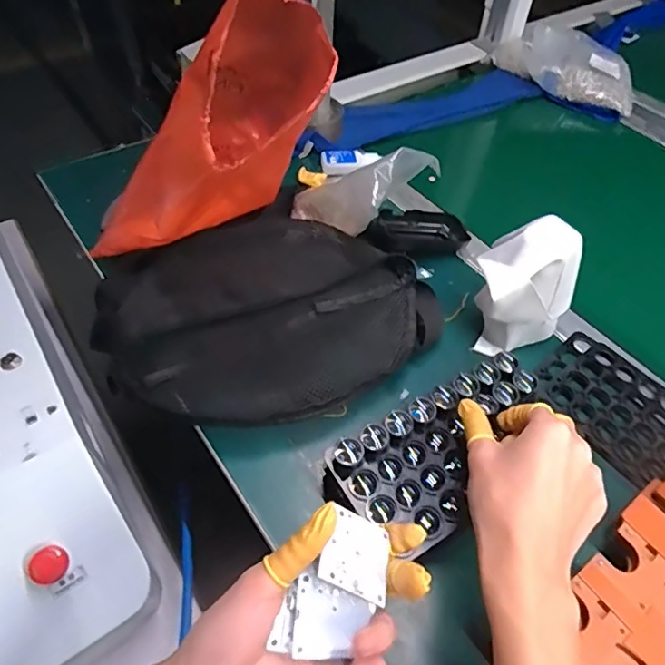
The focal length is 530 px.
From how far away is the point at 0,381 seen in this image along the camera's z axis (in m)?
0.518

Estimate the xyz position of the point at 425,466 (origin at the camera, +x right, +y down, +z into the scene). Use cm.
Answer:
(7.3, 10.4, 41.7)

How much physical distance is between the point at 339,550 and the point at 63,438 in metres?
0.301

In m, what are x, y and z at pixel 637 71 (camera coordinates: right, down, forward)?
(0.689, -0.591, 1.150)

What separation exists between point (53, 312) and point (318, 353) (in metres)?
0.571

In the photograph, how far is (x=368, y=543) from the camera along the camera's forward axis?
12.80 inches

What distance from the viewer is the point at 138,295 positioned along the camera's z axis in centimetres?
50.6

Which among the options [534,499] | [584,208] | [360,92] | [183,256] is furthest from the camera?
[584,208]

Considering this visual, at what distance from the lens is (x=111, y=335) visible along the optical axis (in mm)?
499

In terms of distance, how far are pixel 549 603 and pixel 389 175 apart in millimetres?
377

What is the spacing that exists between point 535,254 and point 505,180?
61.8cm

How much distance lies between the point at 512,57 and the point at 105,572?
977 mm

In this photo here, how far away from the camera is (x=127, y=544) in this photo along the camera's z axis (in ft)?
1.639

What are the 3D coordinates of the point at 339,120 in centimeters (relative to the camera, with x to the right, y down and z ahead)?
(1.1, -30.0, 73.8)

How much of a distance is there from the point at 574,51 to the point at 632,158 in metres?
0.212

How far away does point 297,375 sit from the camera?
463 millimetres

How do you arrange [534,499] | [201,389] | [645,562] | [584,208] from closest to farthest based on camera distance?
[534,499] < [645,562] < [201,389] < [584,208]

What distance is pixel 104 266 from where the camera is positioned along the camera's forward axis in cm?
58.6

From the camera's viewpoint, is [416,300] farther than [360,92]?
No

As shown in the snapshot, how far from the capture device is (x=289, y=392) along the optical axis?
453 millimetres

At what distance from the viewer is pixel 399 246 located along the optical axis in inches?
23.19

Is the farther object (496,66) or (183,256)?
(496,66)
